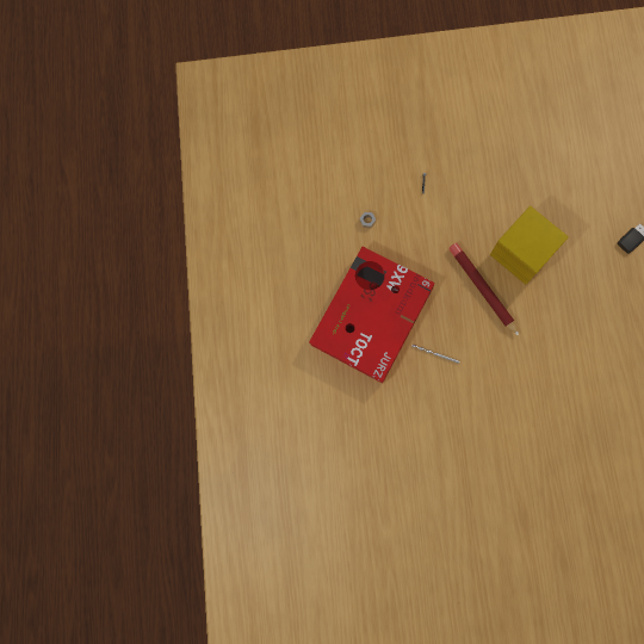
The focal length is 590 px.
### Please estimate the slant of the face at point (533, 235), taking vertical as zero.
90 deg

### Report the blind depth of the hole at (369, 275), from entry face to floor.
2.0 centimetres

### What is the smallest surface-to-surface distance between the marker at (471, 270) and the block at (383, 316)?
3.9 centimetres

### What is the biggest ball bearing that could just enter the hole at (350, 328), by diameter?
1.1 centimetres

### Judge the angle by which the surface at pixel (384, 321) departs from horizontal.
0 deg

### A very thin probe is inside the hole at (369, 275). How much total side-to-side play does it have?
3.2 centimetres

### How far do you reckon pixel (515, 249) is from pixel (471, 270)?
5.8 centimetres

